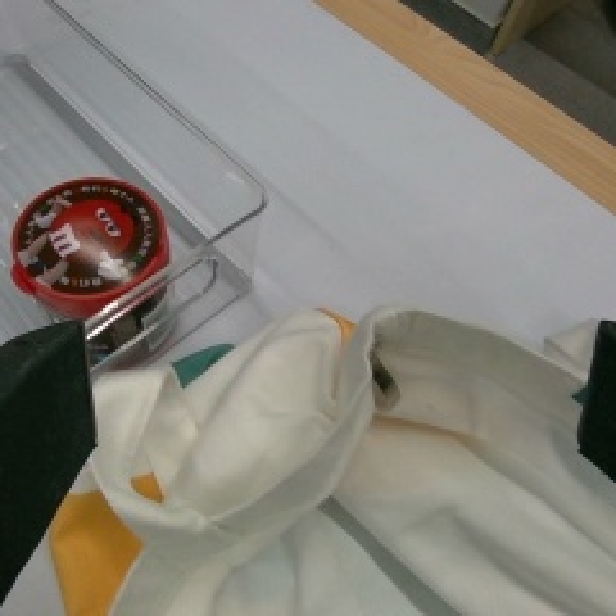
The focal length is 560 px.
- Please work out how wide the round red candy tin located at x=91, y=237 is.
a: 7 cm
b: 13 cm
- a
- Give the depth of the round red candy tin located at x=91, y=237 relative to the camera.
a: 23 cm
b: 15 cm
c: 36 cm
d: 56 cm
- a
